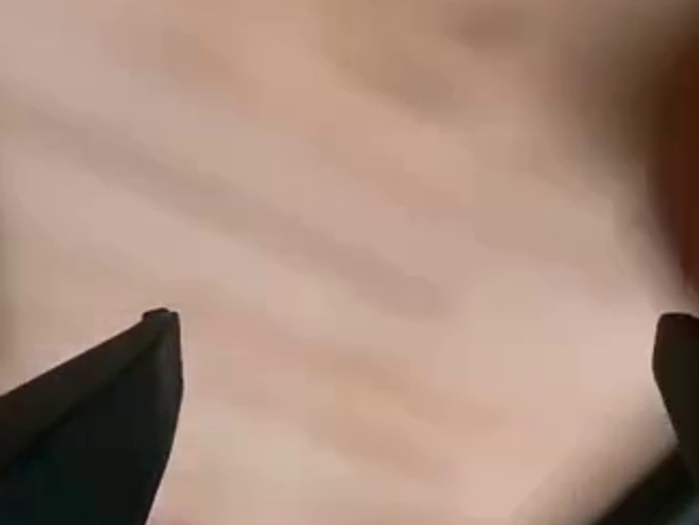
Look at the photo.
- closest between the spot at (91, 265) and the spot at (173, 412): The spot at (173, 412).
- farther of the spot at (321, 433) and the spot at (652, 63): The spot at (321, 433).
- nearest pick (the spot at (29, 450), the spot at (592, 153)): The spot at (29, 450).
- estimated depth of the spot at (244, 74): 15cm.
